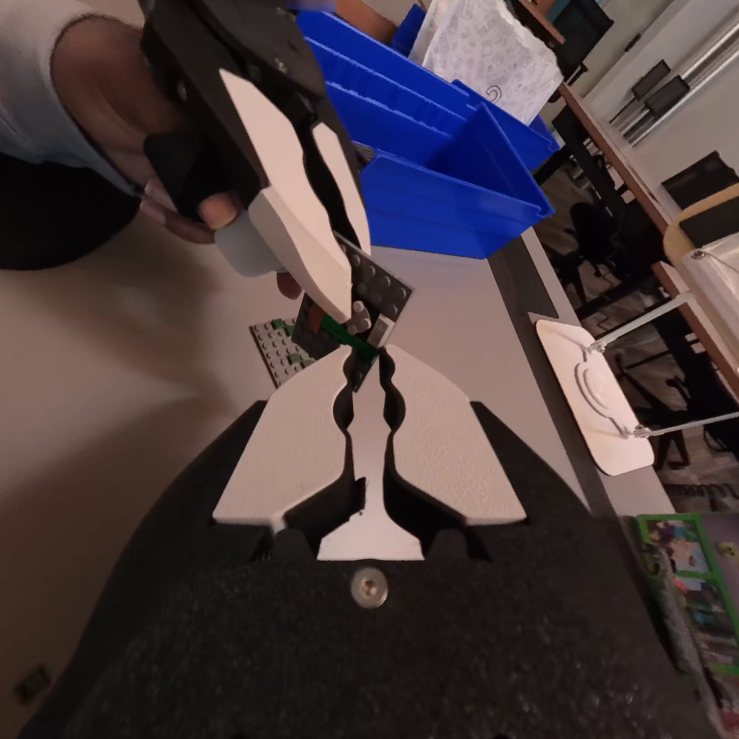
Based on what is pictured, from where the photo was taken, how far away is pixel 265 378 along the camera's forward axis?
0.747ft

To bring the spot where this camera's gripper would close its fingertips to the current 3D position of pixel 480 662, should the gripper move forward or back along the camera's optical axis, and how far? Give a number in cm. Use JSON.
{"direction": "back", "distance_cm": 10.2}

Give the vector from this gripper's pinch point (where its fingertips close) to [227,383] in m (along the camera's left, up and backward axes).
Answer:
(0.098, -0.018, -0.069)

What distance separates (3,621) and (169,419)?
0.10 m

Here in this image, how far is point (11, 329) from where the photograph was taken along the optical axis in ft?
0.56

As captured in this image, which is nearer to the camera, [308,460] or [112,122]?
[308,460]

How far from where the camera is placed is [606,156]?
148.5 centimetres

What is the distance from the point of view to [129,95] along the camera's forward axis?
0.402 ft

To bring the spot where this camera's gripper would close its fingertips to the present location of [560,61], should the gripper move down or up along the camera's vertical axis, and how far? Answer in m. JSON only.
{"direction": "up", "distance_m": 3.015}

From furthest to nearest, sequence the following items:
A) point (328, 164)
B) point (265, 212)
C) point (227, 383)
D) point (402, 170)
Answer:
point (402, 170) > point (227, 383) > point (328, 164) > point (265, 212)

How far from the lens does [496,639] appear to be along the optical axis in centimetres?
4.4

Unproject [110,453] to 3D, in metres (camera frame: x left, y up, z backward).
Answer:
(0.140, -0.045, -0.168)

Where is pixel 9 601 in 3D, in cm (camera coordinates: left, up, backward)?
(15.2, -9.8, -13.1)

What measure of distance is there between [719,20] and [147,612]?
608.8 centimetres

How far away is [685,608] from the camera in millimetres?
304

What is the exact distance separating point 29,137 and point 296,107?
0.15 m

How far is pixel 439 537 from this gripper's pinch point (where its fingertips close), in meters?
0.10

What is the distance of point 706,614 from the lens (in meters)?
0.29

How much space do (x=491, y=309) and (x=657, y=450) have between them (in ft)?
7.42

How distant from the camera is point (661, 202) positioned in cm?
147.7

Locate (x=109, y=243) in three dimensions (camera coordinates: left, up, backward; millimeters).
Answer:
(180, 87, -214)

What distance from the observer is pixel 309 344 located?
0.519ft

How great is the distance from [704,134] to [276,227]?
5.48m

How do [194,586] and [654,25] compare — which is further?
[654,25]

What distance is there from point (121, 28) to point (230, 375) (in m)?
0.17

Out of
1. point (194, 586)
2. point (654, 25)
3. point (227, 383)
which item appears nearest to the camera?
point (194, 586)

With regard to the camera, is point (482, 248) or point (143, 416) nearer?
point (143, 416)
